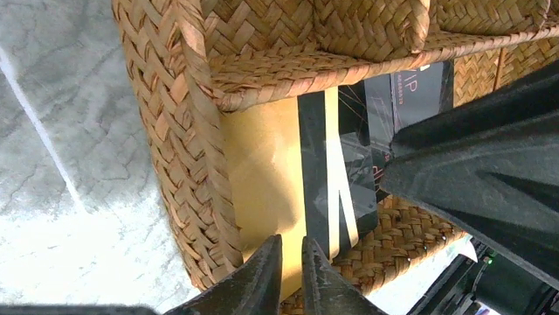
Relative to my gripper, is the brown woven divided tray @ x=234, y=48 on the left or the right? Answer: Left.
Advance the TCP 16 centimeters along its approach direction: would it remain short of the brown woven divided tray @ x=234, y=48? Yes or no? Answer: No.
